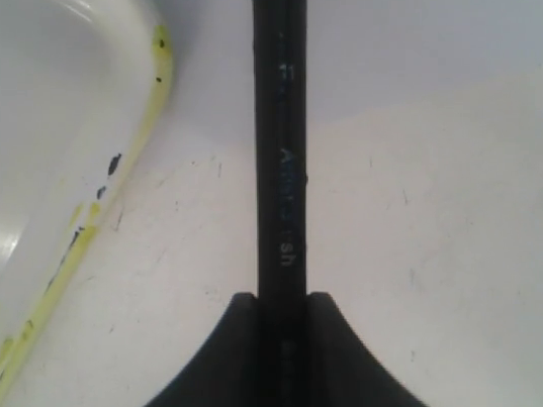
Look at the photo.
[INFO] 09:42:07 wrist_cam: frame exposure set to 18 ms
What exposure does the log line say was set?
18 ms
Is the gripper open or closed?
Closed on something
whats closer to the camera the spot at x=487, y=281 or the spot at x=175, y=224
the spot at x=175, y=224
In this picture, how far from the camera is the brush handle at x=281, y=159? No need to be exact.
100 mm
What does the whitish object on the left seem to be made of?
It looks like smooth, shiny plastic.
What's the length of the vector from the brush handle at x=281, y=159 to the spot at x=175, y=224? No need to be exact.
88 mm
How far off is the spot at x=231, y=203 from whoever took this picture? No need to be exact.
181 mm
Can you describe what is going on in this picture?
A dark gripper at the bottom holds a long black stick with small, faint lettering on it. Below it is a pale surface with scattered dark marks. On the left is part of a whitish dish or tray with a rim stained yellow and black.
